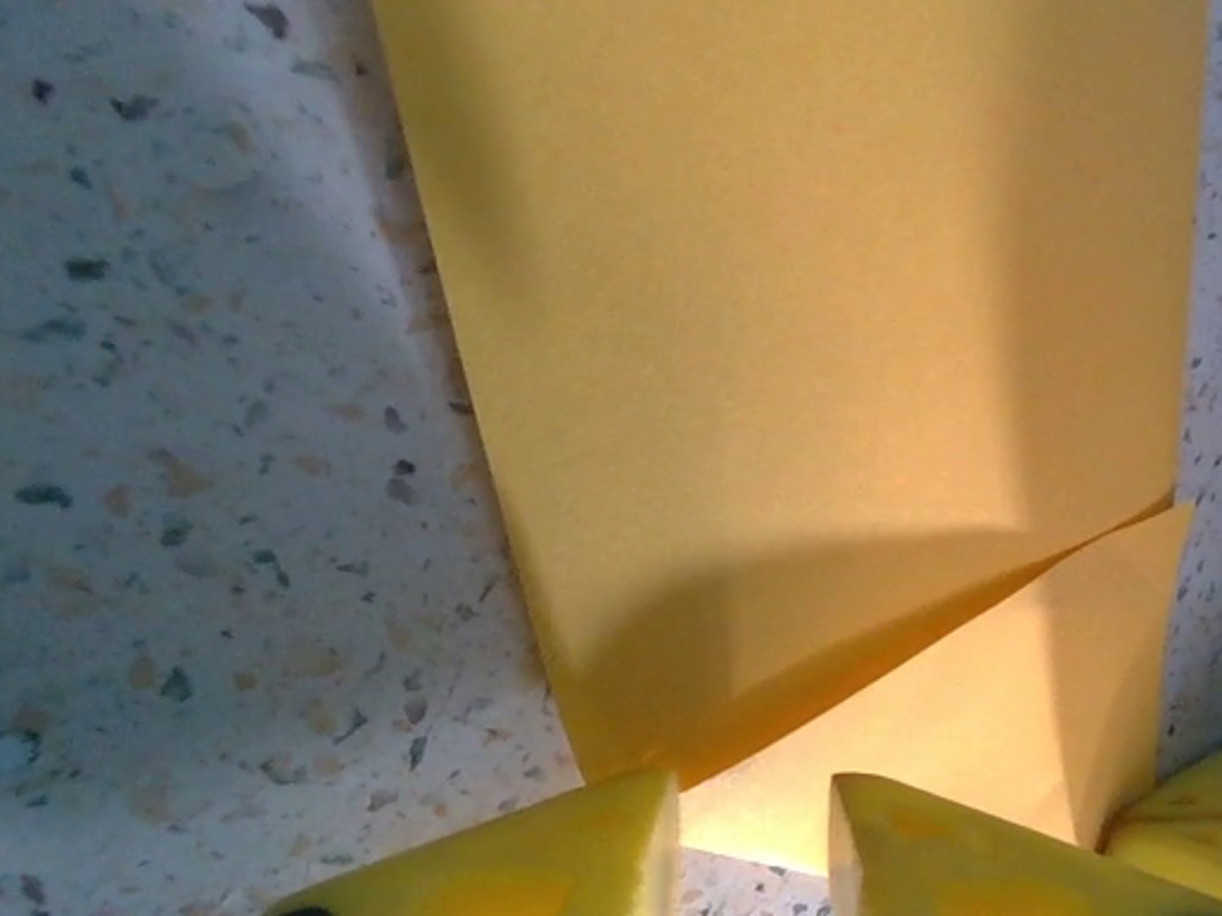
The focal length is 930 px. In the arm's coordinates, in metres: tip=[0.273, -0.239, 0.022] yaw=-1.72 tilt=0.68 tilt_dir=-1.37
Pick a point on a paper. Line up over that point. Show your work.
Paper: at (805, 205)
Going straight down, the gripper lands at: (690, 772)
Gap right in the image ≈ 0.014 m
Gap up in the image ≈ 0.060 m
Image right, in the arm's axes = (cos(yaw), sin(yaw)) = (cos(-1.72), sin(-1.72)) = (-0.149, -0.989)
Image up, in the arm's axes = (-sin(yaw), cos(yaw)) = (0.989, -0.149)
Move = gap right * image right + gap up * image up = 0.014 * (-0.149, -0.989) + 0.060 * (0.989, -0.149) = (0.057, -0.023) m
New position = tip + move = (0.273, -0.239) + (0.057, -0.023) = (0.330, -0.262) m
Distance to move = sqrt(0.057^2 + (-0.023)^2) = 0.061 m
Lined up to begin with (within 0.02 m)? 0.061 >= 0.02, so no
